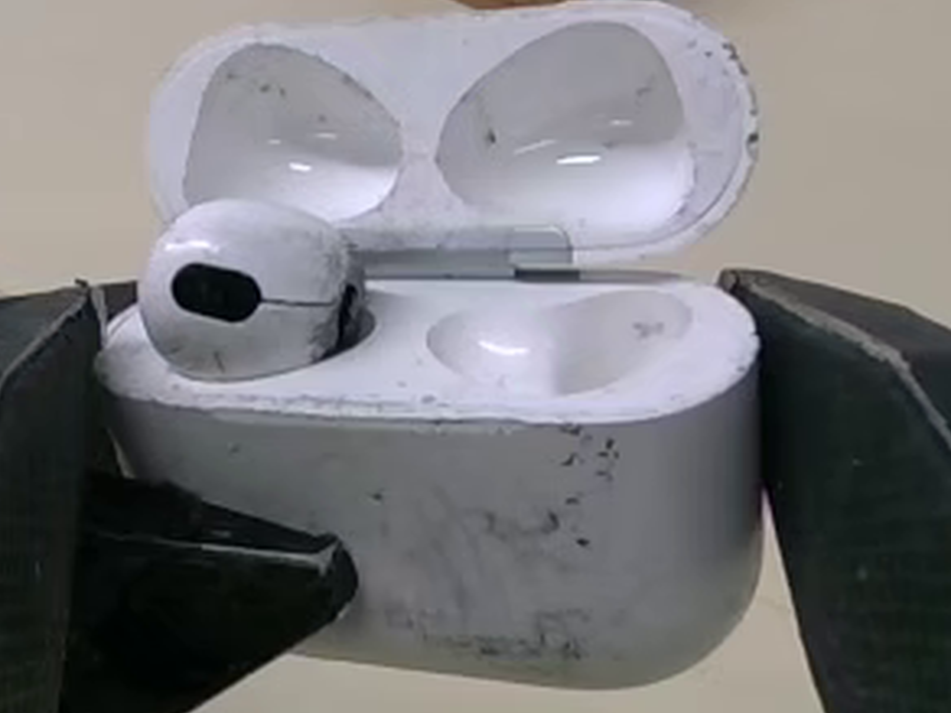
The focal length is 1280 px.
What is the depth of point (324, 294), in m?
0.101
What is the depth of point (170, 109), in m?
0.119
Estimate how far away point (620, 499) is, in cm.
8.7
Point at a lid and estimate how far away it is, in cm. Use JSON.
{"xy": [578, 135], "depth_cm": 11.2}
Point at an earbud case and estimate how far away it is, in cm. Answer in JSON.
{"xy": [525, 450], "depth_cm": 8.8}
